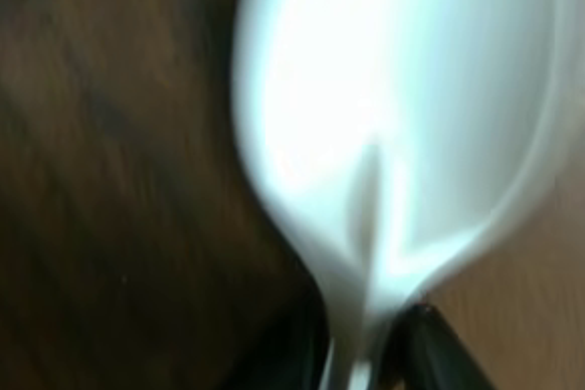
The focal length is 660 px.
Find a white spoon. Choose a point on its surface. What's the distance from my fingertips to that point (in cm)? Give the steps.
Where the fingertips would meet: at (354, 357), depth ≈ 9.5 cm
White spoon: at (423, 21), depth ≈ 8.2 cm
Forward = object depth - fingertip depth = 8.2 - 9.5 = -1.3 cm
Right of the fingertips ≈ 0.9 cm
Down from the fingertips ≈ -4.7 cm
Distance = √(forward² + right² + down²) = √((-1.3)² + 0.9² + (-4.7)²) = 5.0 cm
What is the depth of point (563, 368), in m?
0.100
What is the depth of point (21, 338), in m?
0.093
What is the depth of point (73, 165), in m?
0.087
